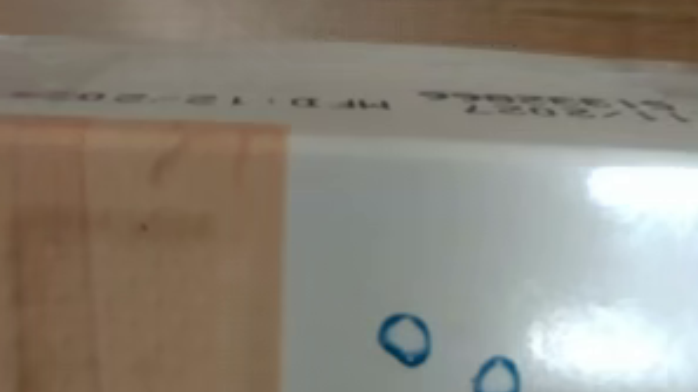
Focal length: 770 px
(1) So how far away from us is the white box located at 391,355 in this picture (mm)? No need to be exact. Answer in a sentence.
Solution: The distance between the camera and the white box located at 391,355 comes out to 53 mm.
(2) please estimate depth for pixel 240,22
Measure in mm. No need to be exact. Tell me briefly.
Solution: In camera coordinates, pixel 240,22 has a depth of 300 mm.
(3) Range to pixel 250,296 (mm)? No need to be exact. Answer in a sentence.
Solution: From where the picture was taken, pixel 250,296 is about 52 mm away.
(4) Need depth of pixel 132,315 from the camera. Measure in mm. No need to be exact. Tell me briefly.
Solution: Pixel 132,315 lies at roughly 53 mm from the camera.
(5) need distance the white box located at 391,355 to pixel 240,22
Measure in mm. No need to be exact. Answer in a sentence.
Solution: The straight-line distance between the white box located at 391,355 and pixel 240,22 is 264 mm.
